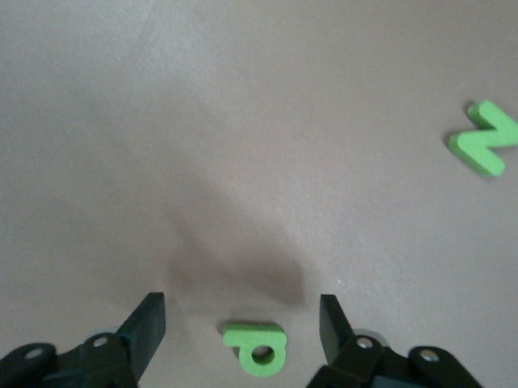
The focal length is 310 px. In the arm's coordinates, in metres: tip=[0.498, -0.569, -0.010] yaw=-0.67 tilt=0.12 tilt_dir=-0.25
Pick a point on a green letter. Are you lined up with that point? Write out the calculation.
Green letter: pixel (256, 349)
Going straight down, the gripper lands at: (241, 315)
Gap right in the image ≈ 0.007 m
Gap up in the image ≈ -0.016 m
Image right, in the arm's axes = (cos(yaw), sin(yaw)) = (cos(-0.67), sin(-0.67)) = (0.784, -0.621)
Image up, in the arm's axes = (-sin(yaw), cos(yaw)) = (0.621, 0.784)
Move = gap right × image right + gap up × image up = 0.007 × (0.784, -0.621) + (-0.016) × (0.621, 0.784) = (-0.004, -0.017) m
Target = tip + move = (0.498, -0.569) + (-0.004, -0.017) = (0.494, -0.586) m
Distance to move = √((-0.004)² + (-0.017)²) = 0.017 m
Lined up (within 0.02 m)? 0.017 < 0.02, so yes
